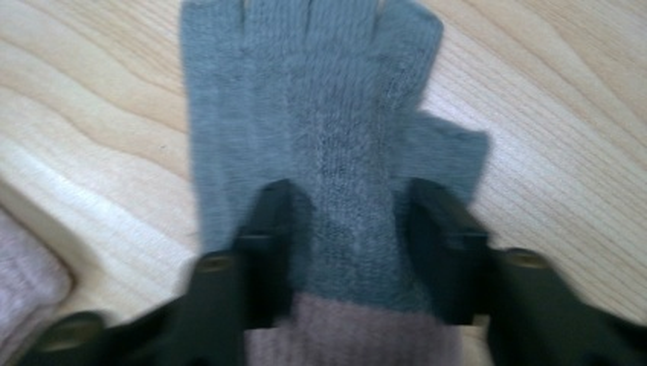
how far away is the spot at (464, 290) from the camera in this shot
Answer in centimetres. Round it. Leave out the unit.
7
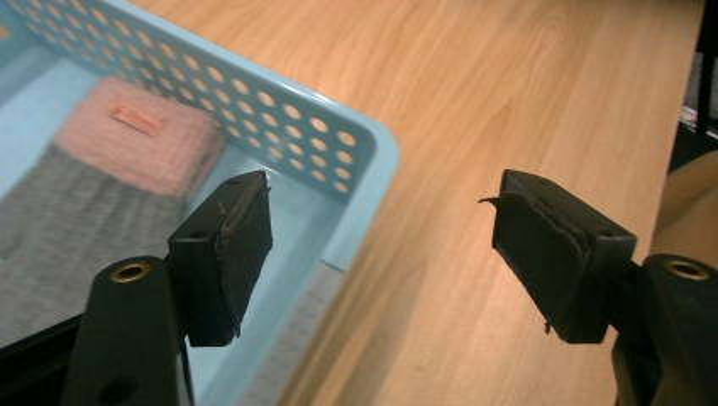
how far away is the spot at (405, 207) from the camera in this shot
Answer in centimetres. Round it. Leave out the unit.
24
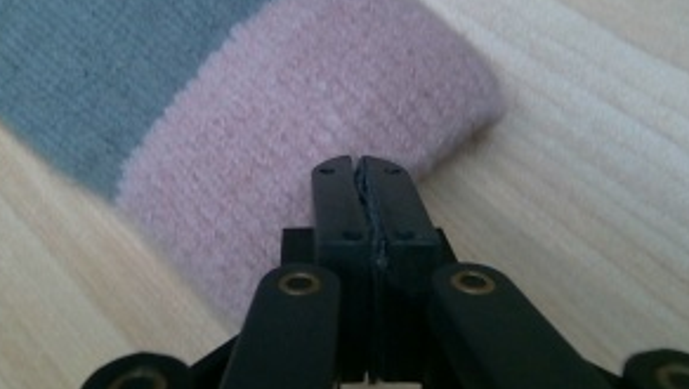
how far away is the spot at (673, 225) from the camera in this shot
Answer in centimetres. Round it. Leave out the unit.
12
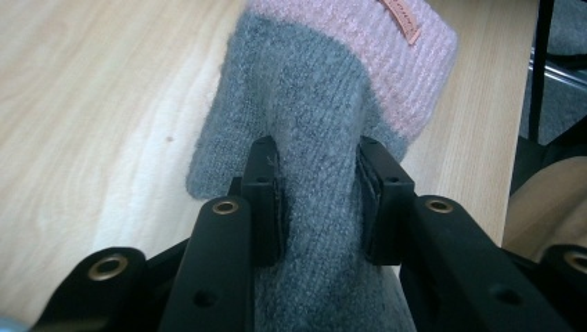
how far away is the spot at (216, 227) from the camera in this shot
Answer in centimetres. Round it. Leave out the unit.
7
